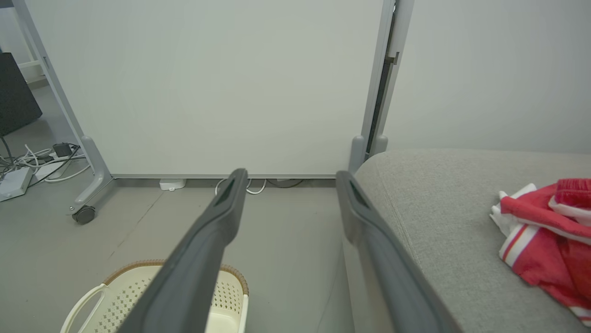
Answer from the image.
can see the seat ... Yes.
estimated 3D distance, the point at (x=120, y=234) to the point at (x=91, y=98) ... 44.8 cm.
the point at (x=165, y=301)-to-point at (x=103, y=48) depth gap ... 56.5 cm.
